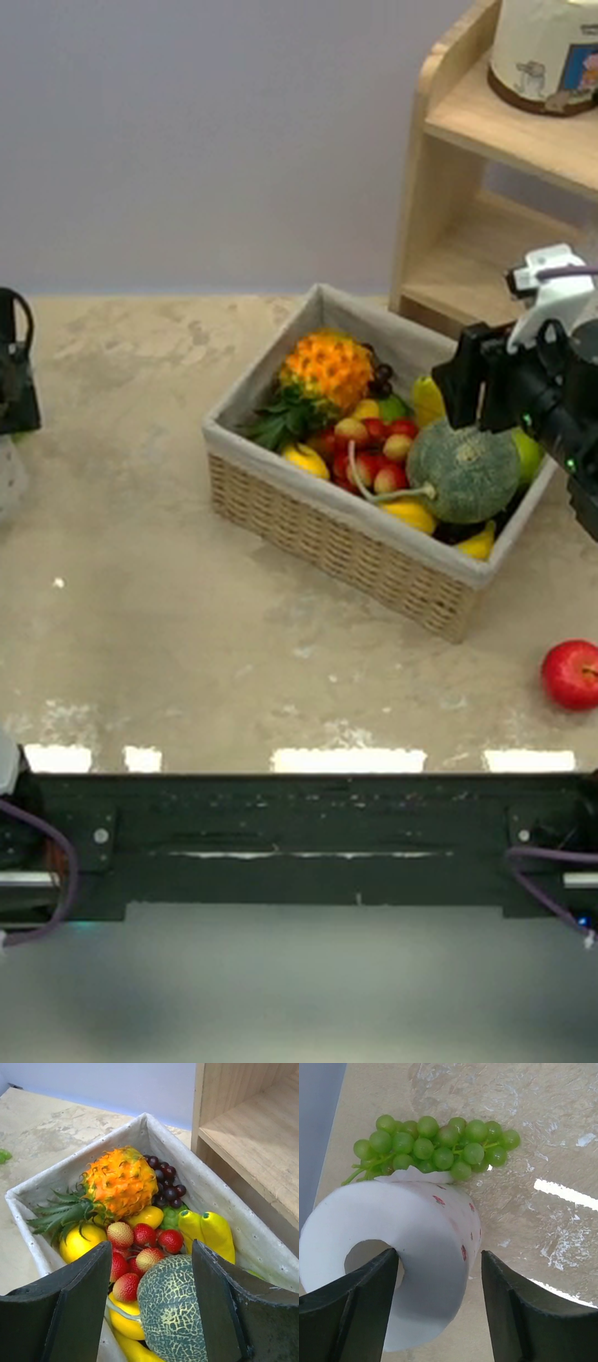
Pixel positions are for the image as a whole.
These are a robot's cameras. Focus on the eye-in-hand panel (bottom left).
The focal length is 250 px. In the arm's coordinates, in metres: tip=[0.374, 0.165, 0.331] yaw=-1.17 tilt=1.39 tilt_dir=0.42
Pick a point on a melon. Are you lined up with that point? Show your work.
Melon: at (173, 1312)
Spot straight below the gripper: (162, 1287)
Error right in the image: about 0.010 m
Error up in the image: about -0.024 m
Image right, in the arm's axes = (cos(yaw), sin(yaw)) = (cos(-1.17), sin(-1.17)) = (0.390, -0.921)
Image up, in the arm's axes = (-sin(yaw), cos(yaw)) = (0.921, 0.390)
Move = error right * image right + error up * image up = 0.010 * (0.390, -0.921) + (-0.024) * (0.921, 0.390) = (-0.018, -0.019) m
Goal = tip + move = (0.374, 0.165) + (-0.018, -0.019) = (0.356, 0.146) m
Length of the move = sqrt((-0.018)^2 + (-0.019)^2) = 0.026 m
Lined up (within 0.02 m)? 0.026 >= 0.02, so no
